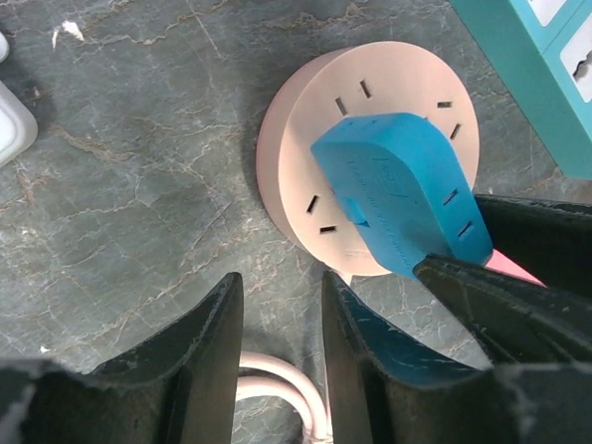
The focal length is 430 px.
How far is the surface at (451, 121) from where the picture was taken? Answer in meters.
0.193 meters from the camera.
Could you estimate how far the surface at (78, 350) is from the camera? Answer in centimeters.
Roughly 18.3 centimeters.
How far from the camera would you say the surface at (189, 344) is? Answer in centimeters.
That's 8.5 centimeters.
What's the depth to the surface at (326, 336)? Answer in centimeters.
I'd estimate 12.4 centimeters.
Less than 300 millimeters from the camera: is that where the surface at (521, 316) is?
yep
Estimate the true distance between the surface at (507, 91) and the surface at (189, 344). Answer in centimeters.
Roughly 22.7 centimeters in a straight line.
